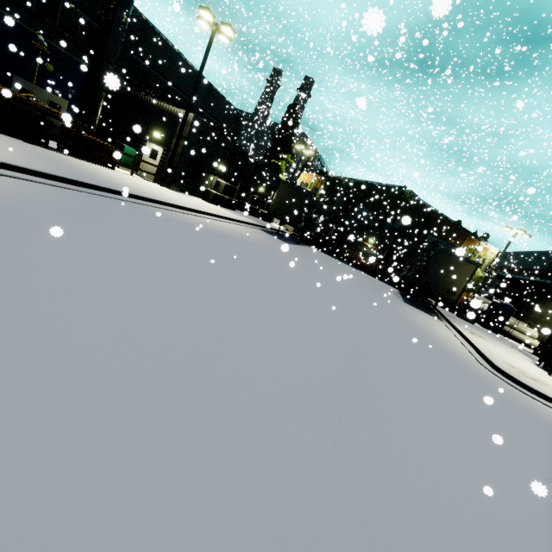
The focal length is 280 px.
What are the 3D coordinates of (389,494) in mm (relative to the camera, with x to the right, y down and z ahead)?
(1210, 2333, 2945)

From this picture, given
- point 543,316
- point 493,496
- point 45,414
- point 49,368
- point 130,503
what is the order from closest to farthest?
point 130,503, point 45,414, point 49,368, point 493,496, point 543,316

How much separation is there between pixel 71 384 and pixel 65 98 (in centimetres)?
2340

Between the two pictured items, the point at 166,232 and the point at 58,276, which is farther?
the point at 166,232

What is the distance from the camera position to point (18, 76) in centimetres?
1582

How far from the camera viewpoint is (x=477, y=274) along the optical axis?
2989 cm

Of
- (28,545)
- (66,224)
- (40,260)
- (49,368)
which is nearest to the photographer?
(28,545)

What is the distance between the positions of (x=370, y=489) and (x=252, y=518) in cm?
145

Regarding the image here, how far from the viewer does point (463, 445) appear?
455 cm

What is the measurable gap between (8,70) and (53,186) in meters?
14.0

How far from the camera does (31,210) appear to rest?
19.4 ft

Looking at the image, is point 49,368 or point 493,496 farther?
point 493,496

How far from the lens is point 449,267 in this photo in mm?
17797

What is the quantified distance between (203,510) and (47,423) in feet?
4.48

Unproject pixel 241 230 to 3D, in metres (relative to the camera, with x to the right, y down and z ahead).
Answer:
(-2.11, -2.80, 17.09)

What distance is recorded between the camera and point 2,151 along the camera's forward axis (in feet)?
27.7

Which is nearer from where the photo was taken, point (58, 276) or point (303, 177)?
point (58, 276)

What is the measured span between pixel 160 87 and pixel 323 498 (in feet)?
96.6

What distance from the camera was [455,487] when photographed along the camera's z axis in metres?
3.49

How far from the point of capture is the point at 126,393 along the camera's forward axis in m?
2.70

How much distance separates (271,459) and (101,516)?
145 cm

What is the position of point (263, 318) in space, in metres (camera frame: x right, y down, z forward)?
(-0.27, 0.91, 5.86)

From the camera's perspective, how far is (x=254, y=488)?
2367mm
